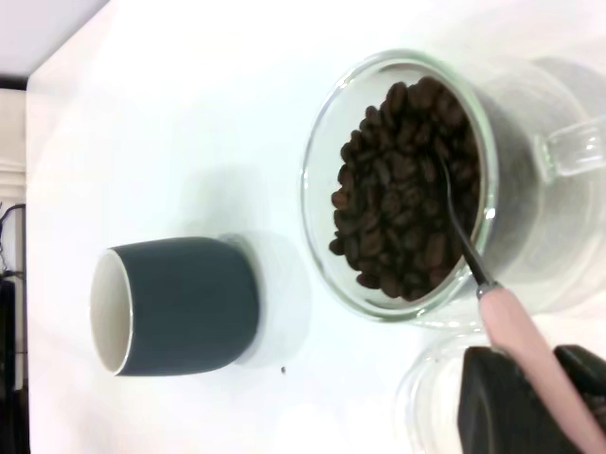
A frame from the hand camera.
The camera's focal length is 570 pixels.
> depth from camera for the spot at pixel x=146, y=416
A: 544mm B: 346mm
A
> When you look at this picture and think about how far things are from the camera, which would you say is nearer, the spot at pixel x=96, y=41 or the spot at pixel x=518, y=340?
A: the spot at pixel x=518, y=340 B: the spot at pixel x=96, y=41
A
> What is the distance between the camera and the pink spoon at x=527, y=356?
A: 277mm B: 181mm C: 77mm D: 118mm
D
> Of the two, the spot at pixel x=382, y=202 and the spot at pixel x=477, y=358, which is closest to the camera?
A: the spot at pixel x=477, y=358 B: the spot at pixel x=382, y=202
A
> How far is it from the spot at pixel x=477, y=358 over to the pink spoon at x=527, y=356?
10mm.
